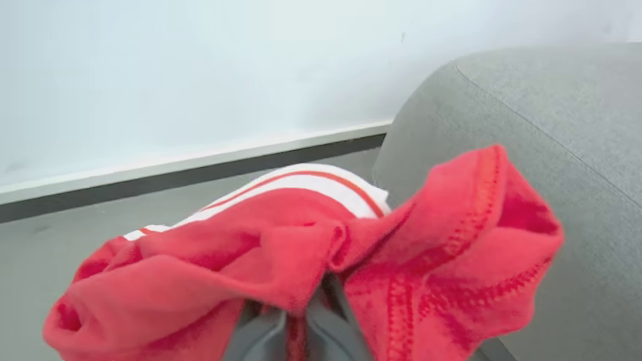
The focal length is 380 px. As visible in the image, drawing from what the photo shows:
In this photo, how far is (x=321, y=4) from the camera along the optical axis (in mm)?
638

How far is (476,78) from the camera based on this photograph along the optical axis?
0.52 m

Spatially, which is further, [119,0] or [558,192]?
[119,0]

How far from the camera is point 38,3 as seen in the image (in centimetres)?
43.6

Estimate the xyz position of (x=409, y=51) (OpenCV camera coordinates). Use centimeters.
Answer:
(17.5, -25.4, 80.5)

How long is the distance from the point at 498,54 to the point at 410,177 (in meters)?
0.20

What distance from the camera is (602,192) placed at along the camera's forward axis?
0.40m

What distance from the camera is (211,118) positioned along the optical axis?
2.168 ft

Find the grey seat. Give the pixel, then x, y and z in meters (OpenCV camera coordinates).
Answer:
(640, 212), at (0.306, 0.031, 0.374)

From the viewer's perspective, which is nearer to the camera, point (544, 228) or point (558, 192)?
point (544, 228)

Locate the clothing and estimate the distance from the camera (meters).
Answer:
(425,265), 0.098 meters

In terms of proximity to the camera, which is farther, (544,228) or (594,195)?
(594,195)

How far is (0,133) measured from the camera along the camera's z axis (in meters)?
0.49

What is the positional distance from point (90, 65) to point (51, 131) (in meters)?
0.12

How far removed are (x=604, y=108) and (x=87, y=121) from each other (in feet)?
2.22

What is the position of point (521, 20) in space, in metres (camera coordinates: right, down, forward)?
(0.442, -0.351, 0.914)

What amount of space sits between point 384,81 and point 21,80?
24.88 inches

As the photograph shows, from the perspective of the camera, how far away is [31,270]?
50.8 cm

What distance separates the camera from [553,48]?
1.876 ft
